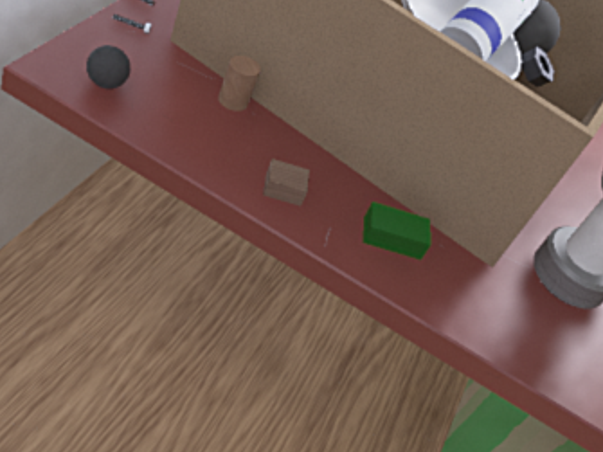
Can you tell how far the ball at column 108, row 67 is from the camera? 71.6 centimeters
Can you tell how far the bottle at column 499, row 8 is from the camera? 72.8 centimeters
Can you tell how far the cylinder at column 238, row 83 is from the camera? 76.0 centimeters
Can you tell how far the block at column 287, row 182 is from the camera? 70.9 centimeters
